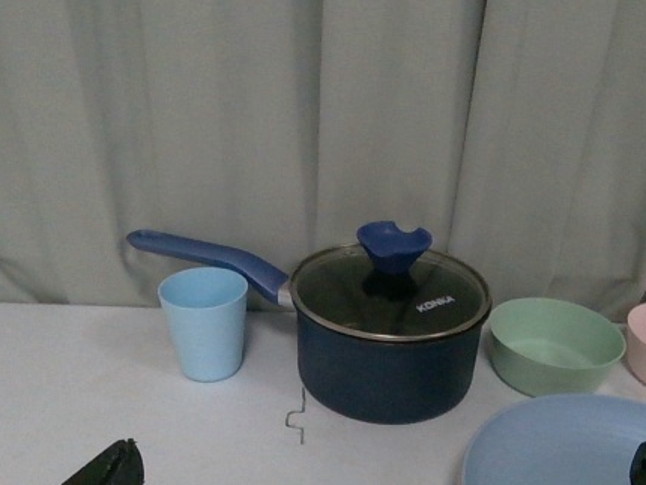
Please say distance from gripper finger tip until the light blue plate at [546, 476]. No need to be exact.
The gap from the gripper tips to the light blue plate is around 38 cm.

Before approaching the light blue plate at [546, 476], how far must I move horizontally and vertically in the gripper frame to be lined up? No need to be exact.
The alignment correction needed for the light blue plate at [546, 476] in the gripper's own frame is 16 cm to the right and 25 cm down.

